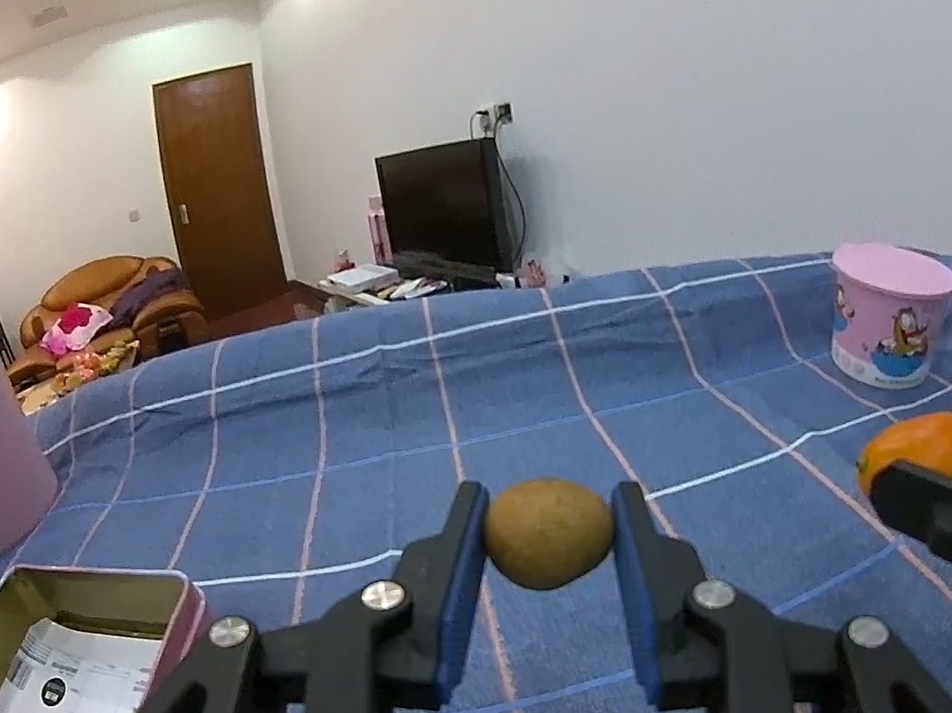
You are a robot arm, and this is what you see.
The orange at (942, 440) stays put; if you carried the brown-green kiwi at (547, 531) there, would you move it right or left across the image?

right

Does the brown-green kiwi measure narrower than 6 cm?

yes

